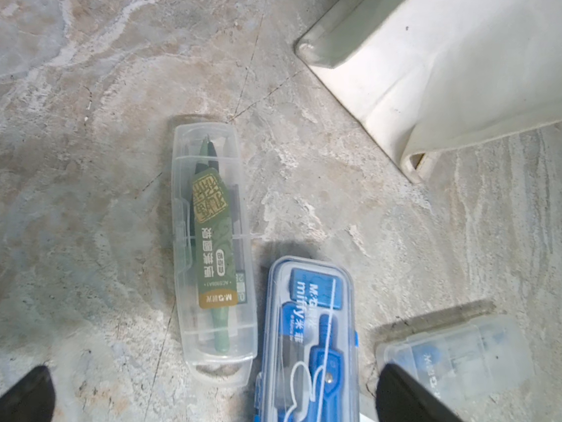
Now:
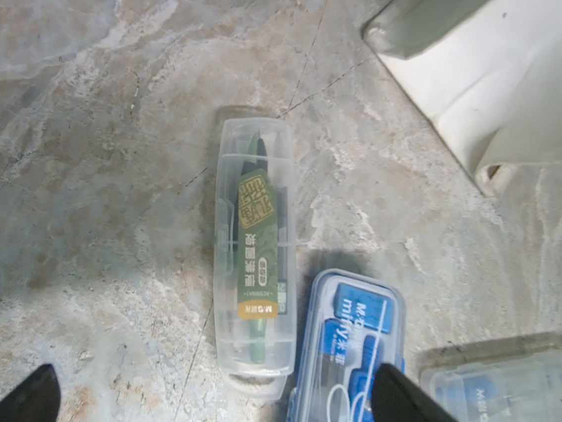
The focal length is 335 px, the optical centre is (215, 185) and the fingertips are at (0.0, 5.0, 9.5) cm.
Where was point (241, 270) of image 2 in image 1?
[200, 263]
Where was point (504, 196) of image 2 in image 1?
[429, 183]
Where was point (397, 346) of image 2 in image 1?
[349, 320]
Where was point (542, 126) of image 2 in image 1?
[448, 117]
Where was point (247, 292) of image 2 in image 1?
[207, 283]
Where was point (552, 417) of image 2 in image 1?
[491, 374]
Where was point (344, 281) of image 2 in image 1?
[296, 266]
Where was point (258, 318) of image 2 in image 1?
[219, 307]
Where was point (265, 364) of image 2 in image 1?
[230, 352]
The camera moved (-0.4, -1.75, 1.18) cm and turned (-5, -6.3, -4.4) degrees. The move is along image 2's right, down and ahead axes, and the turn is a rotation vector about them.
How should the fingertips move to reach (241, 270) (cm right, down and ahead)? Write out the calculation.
Match in image 1: (200, 263)
Lens distortion: small
With the camera's turn undone = (200, 263) rotated by (5, 6.3, 4.4) degrees = (232, 233)
Disparity in y = 233 - 270 = -37 px
Pixels from centre = 233 - 185 = 48 px
Depth = (focal length * move down - pixels from centre * move ahead) / disparity = (335 * (-1.75) - 48 * 1.18) / (-37) = (-586.25 - 56.64) / (-37) = -642.89 / (-37) = 17.4 cm
Right of the camera ≈ 1.4 cm
Down from the camera ≈ 4.1 cm
From the fingertips = (right, down, depth) - fingertips = (1.4, 4.1, 17.4) - (0.0, 5.0, 9.5) = (1.4, -0.9, 7.9) cm
If I closed now, would that point be between the fingertips? no
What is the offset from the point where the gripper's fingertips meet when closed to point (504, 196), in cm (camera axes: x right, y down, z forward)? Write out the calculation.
Match in image 1: (429, 183)
Lens distortion: small
With the camera's turn undone = (429, 183) rotated by (5, 6.3, 4.4) degrees = (486, 172)
Disparity in y = 172 - 196 = -24 px
Pixels from centre = 172 - 185 = -13 px
Depth = (focal length * move down - pixels from centre * move ahead) / disparity = (335 * (-1.75) - (-13) * 1.18) / (-24) = (-586.25 - (-15.34)) / (-24) = -570.91 / (-24) = 23.8 cm
Right of the camera = (x - centre x) * depth / focal length = (504 - 215) * 23.8 / 335 = 20.5 cm
Down from the camera = (y - centre y) * depth / focal length = (196 - 185) * 23.8 / 335 = 0.8 cm
From the fingertips = (right, down, depth) - fingertips = (20.5, 0.8, 23.8) - (0.0, 5.0, 9.5) = (20.5, -4.2, 14.3) cm
If I closed now, would that point be between the fingertips? no
